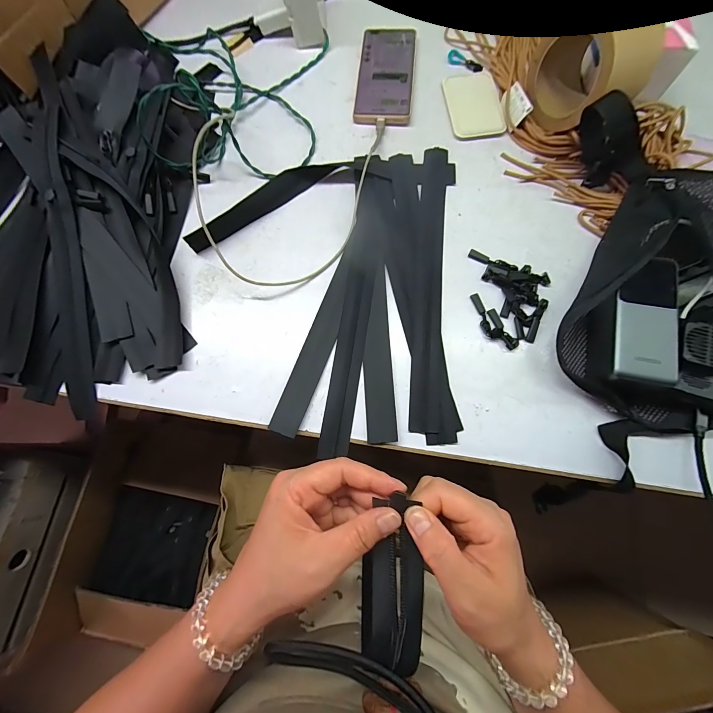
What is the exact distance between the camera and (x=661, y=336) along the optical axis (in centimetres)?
30.1

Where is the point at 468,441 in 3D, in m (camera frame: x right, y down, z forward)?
(0.114, 0.087, 0.331)

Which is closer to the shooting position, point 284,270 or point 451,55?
point 284,270

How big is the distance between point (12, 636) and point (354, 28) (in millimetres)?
1223

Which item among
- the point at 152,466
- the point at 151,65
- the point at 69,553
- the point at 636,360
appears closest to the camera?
the point at 636,360

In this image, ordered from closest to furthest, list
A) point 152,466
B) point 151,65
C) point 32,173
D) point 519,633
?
point 519,633 → point 32,173 → point 151,65 → point 152,466

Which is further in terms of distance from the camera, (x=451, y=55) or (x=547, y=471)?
(x=451, y=55)

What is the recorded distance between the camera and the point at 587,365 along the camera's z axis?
0.344 meters

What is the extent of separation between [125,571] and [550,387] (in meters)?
0.891

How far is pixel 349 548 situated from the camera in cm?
20.5

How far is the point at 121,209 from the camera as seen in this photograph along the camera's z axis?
1.230 feet

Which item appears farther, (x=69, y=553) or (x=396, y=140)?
(x=69, y=553)

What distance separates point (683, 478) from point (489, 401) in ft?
0.634

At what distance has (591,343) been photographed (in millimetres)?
341

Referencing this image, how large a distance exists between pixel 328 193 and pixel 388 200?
0.248ft

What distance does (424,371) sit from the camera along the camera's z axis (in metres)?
0.347

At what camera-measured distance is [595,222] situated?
38.4 centimetres

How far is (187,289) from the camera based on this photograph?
0.379 meters

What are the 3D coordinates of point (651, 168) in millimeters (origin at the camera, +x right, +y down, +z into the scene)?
(321, -205, 355)

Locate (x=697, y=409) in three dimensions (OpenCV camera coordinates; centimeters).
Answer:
(32.8, 5.1, 31.2)

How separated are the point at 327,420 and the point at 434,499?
0.150 m

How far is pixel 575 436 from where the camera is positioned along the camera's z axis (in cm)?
33.3

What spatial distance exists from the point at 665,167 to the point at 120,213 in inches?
24.21
